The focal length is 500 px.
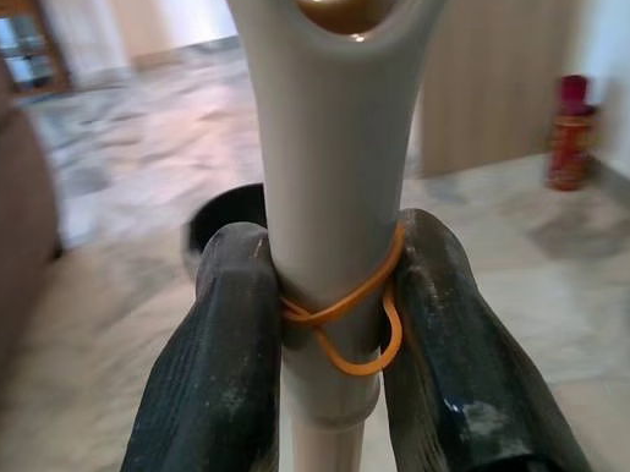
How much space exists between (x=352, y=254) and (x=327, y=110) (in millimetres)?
23

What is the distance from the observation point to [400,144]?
0.068 metres

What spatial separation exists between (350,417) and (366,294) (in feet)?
0.133

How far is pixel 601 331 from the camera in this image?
0.972 m

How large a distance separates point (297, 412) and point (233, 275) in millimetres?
47

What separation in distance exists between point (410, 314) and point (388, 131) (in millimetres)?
25

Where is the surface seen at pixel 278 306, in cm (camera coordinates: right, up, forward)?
(-0.5, -1.0, 7.3)

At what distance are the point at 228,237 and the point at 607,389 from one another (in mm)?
989

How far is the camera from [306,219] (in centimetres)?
7.1

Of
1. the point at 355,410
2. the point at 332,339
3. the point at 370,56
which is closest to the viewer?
the point at 370,56

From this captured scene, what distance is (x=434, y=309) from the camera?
0.066 metres

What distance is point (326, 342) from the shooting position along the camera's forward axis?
8.1cm

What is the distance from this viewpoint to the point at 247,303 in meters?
0.068

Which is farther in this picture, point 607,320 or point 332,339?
point 607,320

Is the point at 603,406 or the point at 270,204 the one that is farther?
the point at 603,406

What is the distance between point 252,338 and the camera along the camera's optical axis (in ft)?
0.209

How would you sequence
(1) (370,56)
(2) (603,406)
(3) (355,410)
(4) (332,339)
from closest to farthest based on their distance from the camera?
(1) (370,56) → (4) (332,339) → (3) (355,410) → (2) (603,406)

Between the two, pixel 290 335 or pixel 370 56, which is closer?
pixel 370 56

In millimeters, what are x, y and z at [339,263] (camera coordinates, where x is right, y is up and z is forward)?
(4, -4, 74)

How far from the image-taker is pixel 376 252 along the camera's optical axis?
75 mm

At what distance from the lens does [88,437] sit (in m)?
0.910

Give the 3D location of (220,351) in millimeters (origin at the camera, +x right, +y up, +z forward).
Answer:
(-12, -14, 61)
